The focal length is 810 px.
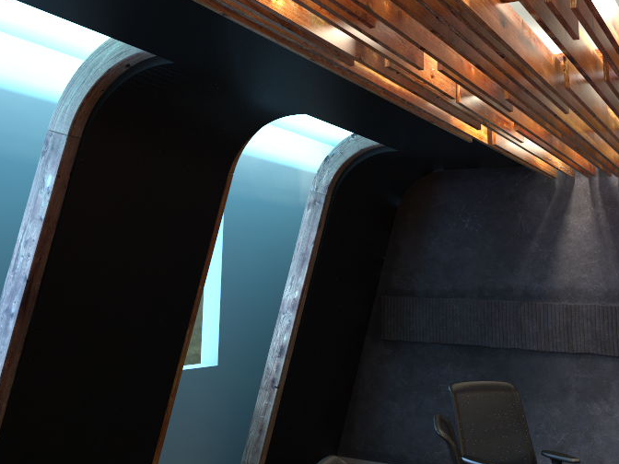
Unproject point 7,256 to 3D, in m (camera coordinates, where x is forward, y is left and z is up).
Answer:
(5.70, 2.14, -0.18)

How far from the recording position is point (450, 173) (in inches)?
341

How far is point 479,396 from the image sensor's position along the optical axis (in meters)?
5.83

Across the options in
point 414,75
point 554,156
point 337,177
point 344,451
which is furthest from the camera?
point 344,451

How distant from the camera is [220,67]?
4487mm

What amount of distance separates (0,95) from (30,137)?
410mm

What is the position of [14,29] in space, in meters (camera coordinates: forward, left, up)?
(5.52, 2.11, 1.43)

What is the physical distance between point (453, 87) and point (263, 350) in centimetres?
480

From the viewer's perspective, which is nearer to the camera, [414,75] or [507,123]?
[414,75]

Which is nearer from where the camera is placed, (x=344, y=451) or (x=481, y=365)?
(x=481, y=365)

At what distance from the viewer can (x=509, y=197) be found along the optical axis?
838cm

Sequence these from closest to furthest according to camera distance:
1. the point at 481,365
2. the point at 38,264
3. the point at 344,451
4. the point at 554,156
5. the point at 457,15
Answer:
the point at 457,15, the point at 38,264, the point at 554,156, the point at 481,365, the point at 344,451

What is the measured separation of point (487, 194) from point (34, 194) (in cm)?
513

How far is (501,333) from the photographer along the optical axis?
8333 millimetres

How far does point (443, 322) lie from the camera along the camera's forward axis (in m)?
8.61

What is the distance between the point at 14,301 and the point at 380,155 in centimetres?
382

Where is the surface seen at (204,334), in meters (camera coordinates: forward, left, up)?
(8.12, 1.04, -0.99)

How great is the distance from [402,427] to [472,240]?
203 cm

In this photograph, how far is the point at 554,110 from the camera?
5035 millimetres

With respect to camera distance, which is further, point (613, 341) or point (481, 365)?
point (481, 365)

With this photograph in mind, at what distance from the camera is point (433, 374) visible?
28.4 feet

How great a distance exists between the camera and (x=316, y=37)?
3.48 metres

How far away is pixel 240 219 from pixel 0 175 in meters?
3.16
